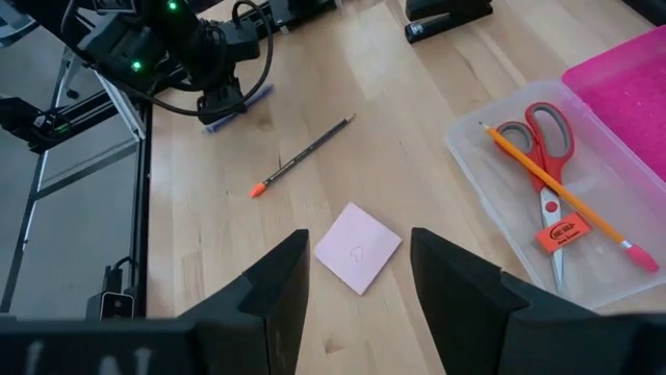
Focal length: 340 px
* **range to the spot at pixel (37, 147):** 70.3 centimeters
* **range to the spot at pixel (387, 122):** 45.0 centimeters
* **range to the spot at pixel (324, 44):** 56.8 centimeters
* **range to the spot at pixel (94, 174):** 210.4 centimeters
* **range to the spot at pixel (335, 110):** 49.0 centimeters
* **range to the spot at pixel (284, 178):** 46.5 centimeters
